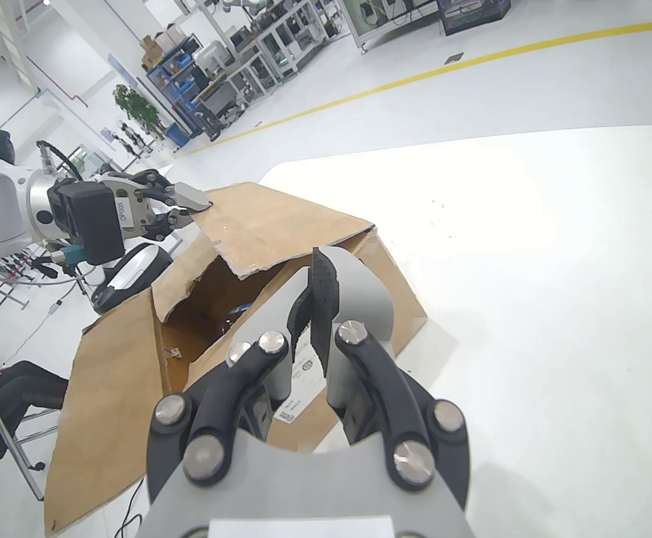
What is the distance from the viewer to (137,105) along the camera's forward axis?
4.30 m

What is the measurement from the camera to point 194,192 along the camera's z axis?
0.33 m

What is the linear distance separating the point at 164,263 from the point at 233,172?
1500 millimetres

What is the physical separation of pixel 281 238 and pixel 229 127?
490.6cm

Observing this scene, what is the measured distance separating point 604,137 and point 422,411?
0.47m

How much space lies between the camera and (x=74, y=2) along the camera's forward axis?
3.14 metres

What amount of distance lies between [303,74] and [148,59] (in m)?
2.33

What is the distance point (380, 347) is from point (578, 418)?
246 mm

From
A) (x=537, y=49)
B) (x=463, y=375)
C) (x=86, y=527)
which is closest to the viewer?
(x=463, y=375)

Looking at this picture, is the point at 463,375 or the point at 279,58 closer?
the point at 463,375

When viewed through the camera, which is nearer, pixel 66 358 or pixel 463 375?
pixel 463 375

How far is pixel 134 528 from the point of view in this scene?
3.353 feet

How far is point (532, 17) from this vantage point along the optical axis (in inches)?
68.28

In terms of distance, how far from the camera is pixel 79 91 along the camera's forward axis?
450.5cm

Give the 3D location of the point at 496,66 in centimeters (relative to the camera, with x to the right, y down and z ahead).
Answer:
(103.6, -123.2, 162.5)

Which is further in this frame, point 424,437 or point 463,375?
point 463,375

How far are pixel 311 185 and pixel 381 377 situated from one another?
2.126 ft

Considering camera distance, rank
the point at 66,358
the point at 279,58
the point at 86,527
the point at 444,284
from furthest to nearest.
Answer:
the point at 279,58, the point at 66,358, the point at 86,527, the point at 444,284

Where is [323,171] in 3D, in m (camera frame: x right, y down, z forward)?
(-0.010, -0.241, 0.686)

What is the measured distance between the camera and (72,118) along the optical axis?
14.978 feet

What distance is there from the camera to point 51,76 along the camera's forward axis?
14.037ft

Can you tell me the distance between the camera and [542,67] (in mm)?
1412

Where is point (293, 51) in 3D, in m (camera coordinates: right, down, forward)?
(-0.483, -3.159, 3.892)
